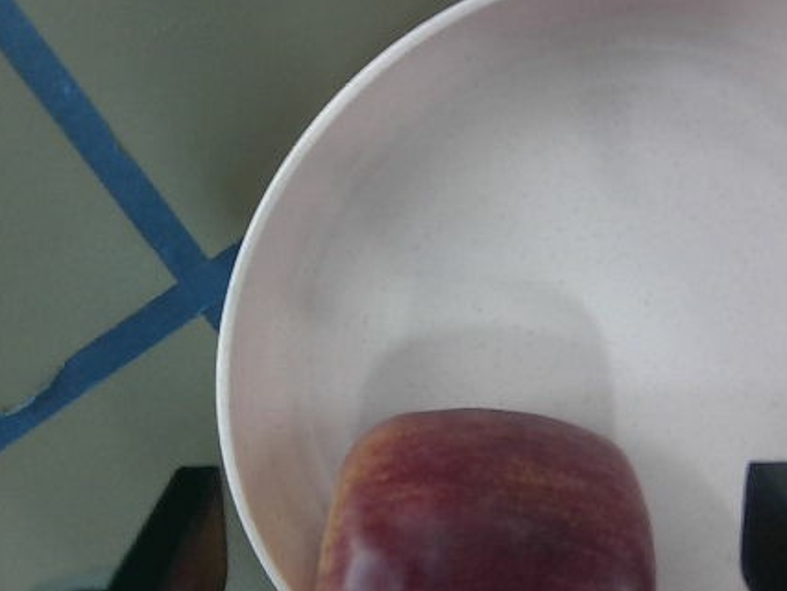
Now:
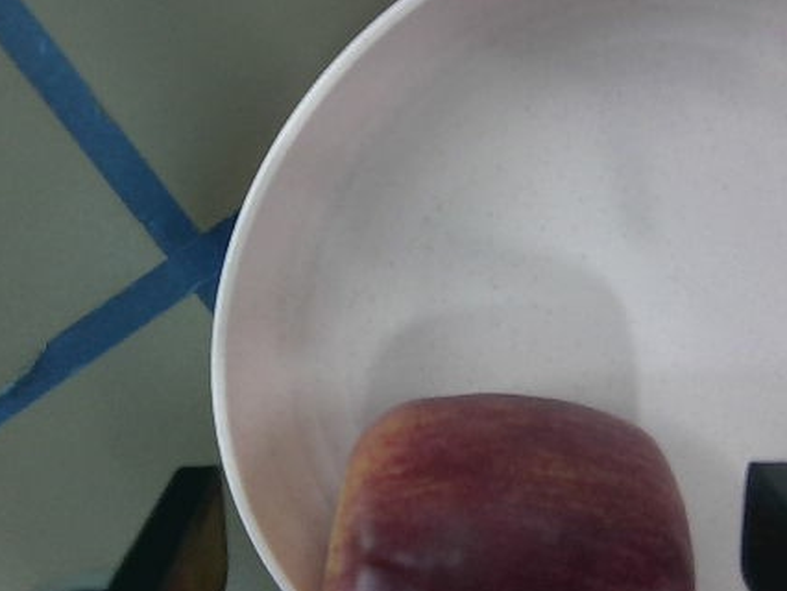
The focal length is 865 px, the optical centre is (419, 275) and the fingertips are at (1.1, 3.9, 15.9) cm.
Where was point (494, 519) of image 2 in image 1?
[470, 521]
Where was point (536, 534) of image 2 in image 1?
[507, 535]
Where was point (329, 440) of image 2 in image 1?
[325, 453]
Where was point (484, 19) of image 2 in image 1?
[468, 62]
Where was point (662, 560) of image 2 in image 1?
[623, 560]
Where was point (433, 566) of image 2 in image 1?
[414, 563]
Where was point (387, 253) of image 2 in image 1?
[380, 277]
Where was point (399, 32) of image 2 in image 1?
[391, 75]
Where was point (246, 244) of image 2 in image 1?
[249, 267]
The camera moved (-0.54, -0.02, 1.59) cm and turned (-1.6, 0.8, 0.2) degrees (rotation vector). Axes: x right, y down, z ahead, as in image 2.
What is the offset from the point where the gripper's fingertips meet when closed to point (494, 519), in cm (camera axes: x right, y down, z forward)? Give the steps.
Match in image 1: (470, 521)
Lens distortion: small
Without the rotation = (470, 521) rotated by (1.6, -0.8, -0.2) degrees = (458, 495)
Shift in x = 458 - 494 = -36 px
Pixels from centre = 458 - 419 = 39 px
Depth = (focal length * move right - pixels from centre * move ahead) / shift = (865 * (-0.54) - 39 * 1.59) / (-36) = (-467.1 - 62.01) / (-36) = -529.11 / (-36) = 14.7 cm
Right of the camera = (x - centre x) * depth / focal length = (494 - 419) * 14.7 / 865 = 1.3 cm
Down from the camera = (y - centre y) * depth / focal length = (519 - 275) * 14.7 / 865 = 4.1 cm
Offset = (right, down, depth) - fingertips = (1.3, 4.1, 14.7) - (1.1, 3.9, 15.9) = (0.2, 0.2, -1.2) cm
Is that point where the fingertips would close? yes
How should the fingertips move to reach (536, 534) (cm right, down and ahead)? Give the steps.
Match in image 1: (507, 535)
Lens distortion: small
Without the rotation = (507, 535) rotated by (1.6, -0.8, -0.2) degrees = (495, 508)
Shift in x = 495 - 536 = -41 px
Pixels from centre = 495 - 419 = 76 px
Depth = (focal length * move right - pixels from centre * move ahead) / shift = (865 * (-0.54) - 76 * 1.59) / (-41) = (-467.1 - 120.84) / (-41) = -587.94 / (-41) = 14.3 cm
Right of the camera = (x - centre x) * depth / focal length = (536 - 419) * 14.3 / 865 = 1.9 cm
Down from the camera = (y - centre y) * depth / focal length = (534 - 275) * 14.3 / 865 = 4.3 cm
Offset = (right, down, depth) - fingertips = (1.9, 4.3, 14.3) - (1.1, 3.9, 15.9) = (0.8, 0.4, -1.6) cm
Is that point where the fingertips would close? yes
